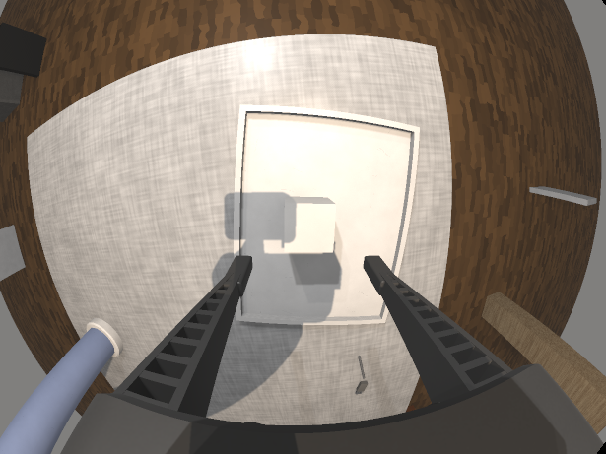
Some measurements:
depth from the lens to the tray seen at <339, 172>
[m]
0.270
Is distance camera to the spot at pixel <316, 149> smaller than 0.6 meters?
Yes
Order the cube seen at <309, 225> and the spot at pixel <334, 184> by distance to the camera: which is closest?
cube seen at <309, 225>
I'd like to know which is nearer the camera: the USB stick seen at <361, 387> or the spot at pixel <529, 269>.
USB stick seen at <361, 387>
